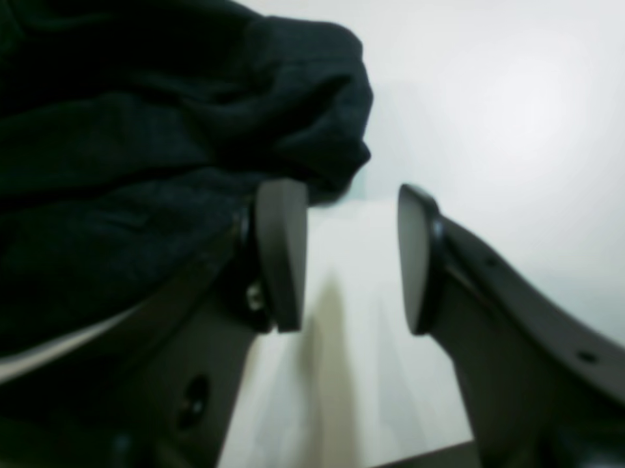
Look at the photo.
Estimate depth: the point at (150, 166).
The camera is 16.3 cm from the point at (150, 166).
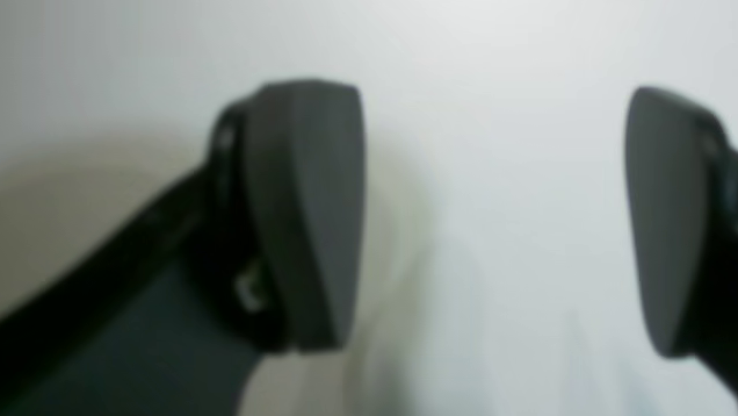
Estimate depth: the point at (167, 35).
The camera is 17.9 cm from the point at (167, 35).
